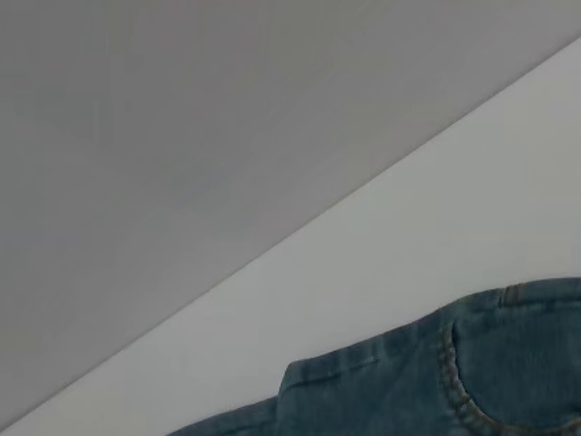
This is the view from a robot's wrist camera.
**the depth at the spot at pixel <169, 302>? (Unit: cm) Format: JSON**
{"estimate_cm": 64.4}

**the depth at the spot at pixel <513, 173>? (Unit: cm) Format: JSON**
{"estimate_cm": 43.6}

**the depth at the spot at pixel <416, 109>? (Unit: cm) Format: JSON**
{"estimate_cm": 48.6}

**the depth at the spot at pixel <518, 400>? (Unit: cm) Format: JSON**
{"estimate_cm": 35.0}

